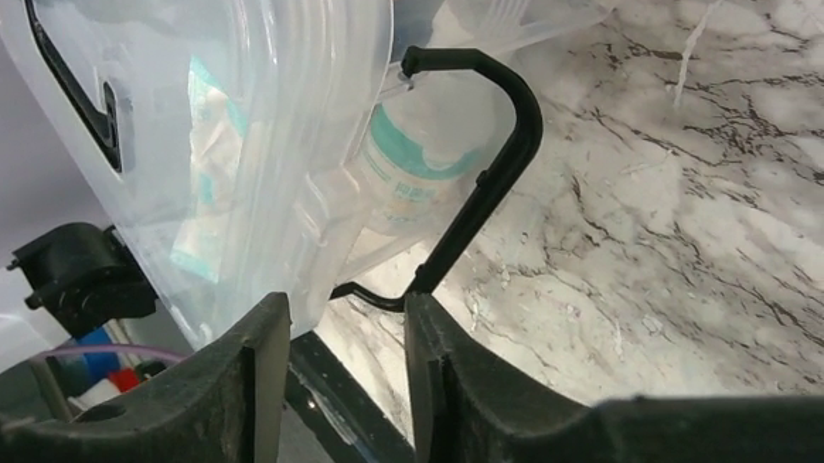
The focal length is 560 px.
Prompt: Quick one: fingertip distance to the black U-shaped handle at (102, 123)?
(a) 20.2 inches (b) 4.2 inches (c) 9.2 inches (d) 1.9 inches
Response: (b) 4.2 inches

